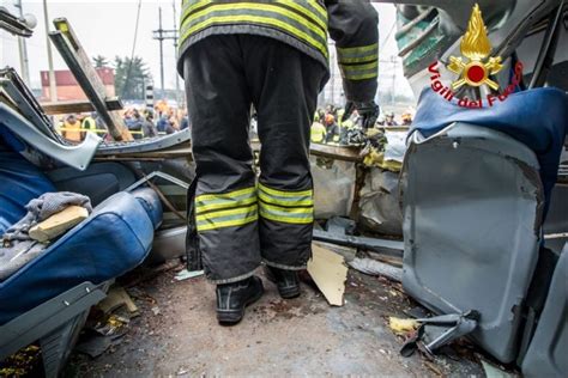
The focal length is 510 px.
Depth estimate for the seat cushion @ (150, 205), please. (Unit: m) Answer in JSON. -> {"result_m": 1.82}
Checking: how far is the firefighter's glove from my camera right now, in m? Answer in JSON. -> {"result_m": 2.10}
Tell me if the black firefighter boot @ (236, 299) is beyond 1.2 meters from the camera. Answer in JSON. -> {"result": true}
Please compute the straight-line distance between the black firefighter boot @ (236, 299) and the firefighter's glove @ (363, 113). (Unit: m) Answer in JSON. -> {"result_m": 0.94}
